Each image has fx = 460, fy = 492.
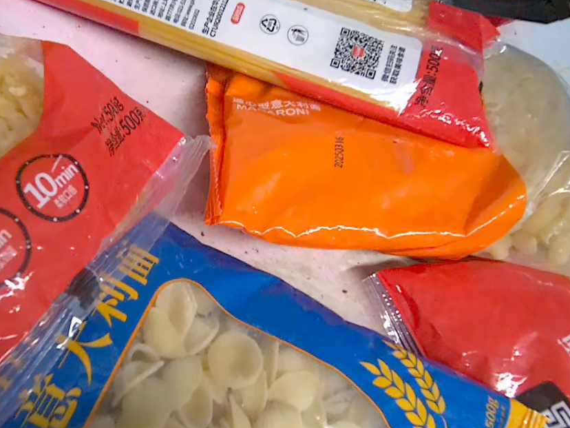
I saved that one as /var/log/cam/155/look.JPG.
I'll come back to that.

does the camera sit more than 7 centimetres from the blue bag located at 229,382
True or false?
true
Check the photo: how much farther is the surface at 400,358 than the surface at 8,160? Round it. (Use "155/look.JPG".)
approx. 7 centimetres
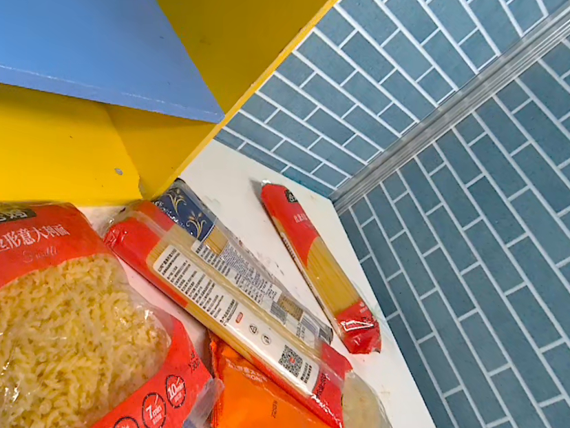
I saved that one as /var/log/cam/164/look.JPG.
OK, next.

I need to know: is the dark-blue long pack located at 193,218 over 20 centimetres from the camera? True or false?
true
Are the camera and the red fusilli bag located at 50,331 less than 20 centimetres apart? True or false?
false
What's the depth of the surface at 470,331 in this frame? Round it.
approx. 84 centimetres
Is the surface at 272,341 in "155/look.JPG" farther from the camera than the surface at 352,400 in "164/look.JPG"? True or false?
false
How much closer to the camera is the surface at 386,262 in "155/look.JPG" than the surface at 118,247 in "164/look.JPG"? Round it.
16 centimetres
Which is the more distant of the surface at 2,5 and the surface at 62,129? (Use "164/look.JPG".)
the surface at 62,129
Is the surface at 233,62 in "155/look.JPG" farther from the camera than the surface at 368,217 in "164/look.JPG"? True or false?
false
